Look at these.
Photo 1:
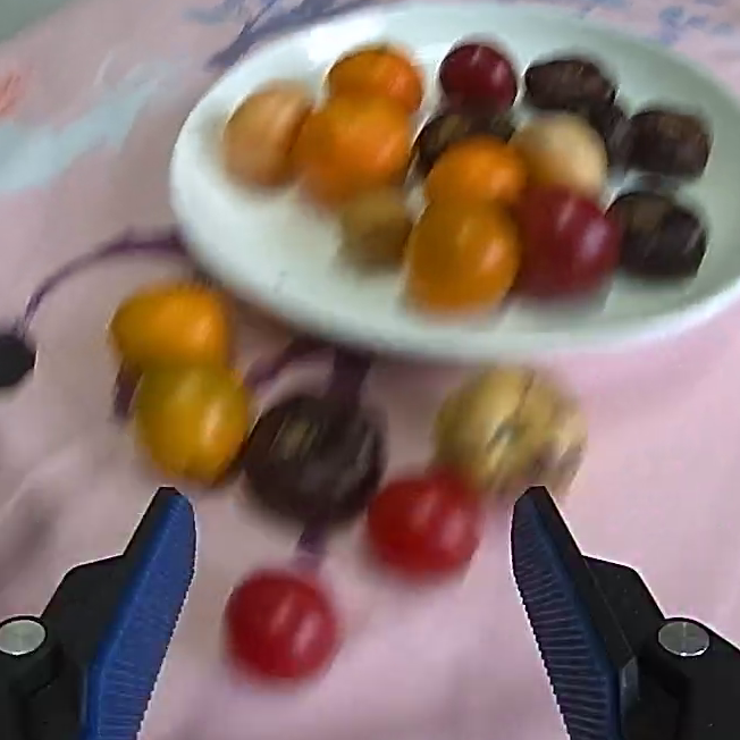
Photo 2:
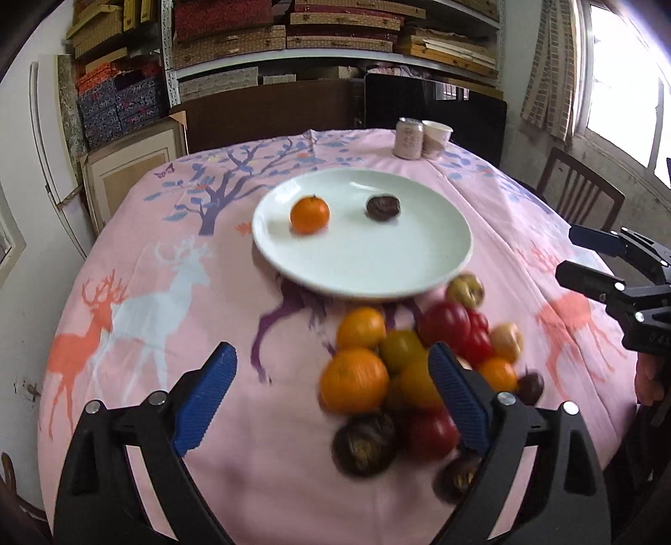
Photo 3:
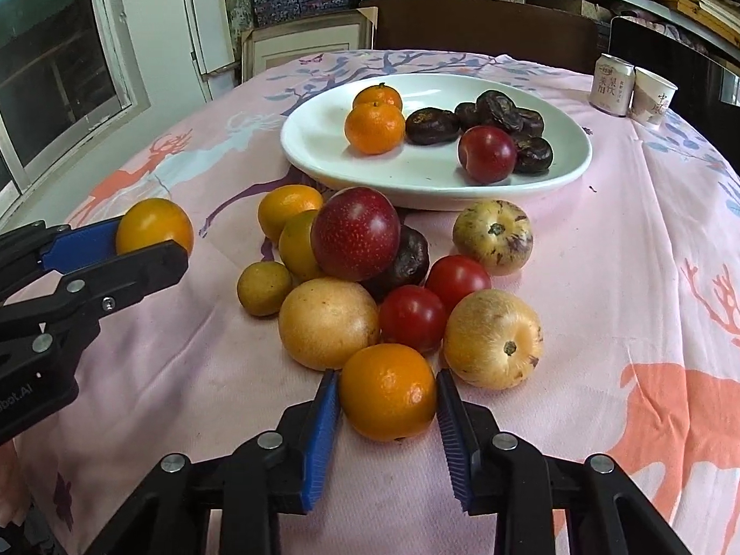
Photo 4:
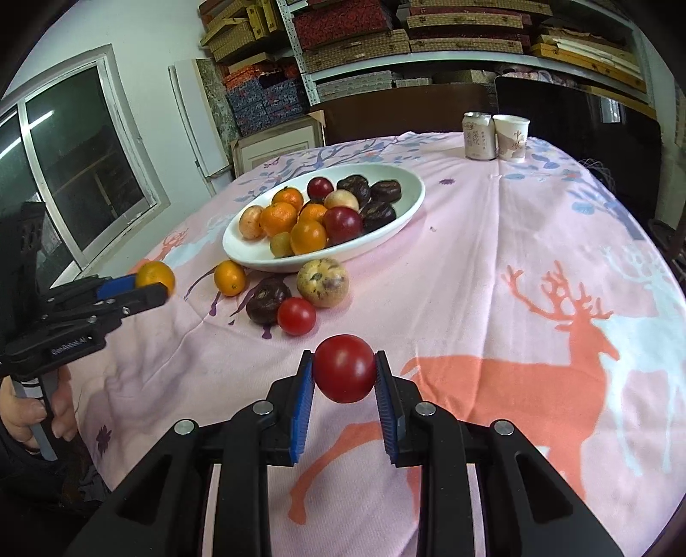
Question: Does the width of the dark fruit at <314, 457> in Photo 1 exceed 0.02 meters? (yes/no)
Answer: yes

